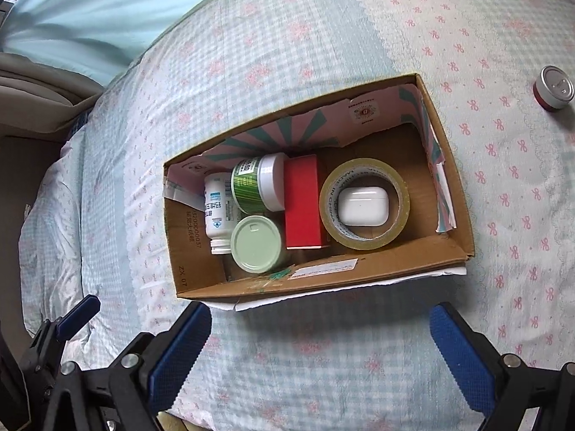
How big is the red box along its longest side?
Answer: At full length, the red box measures close to 10.2cm.
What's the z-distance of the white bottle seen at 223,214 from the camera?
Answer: The photo places the white bottle seen at 223,214 at a depth of 31.0cm.
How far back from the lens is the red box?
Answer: The red box sits 28.1cm from the camera.
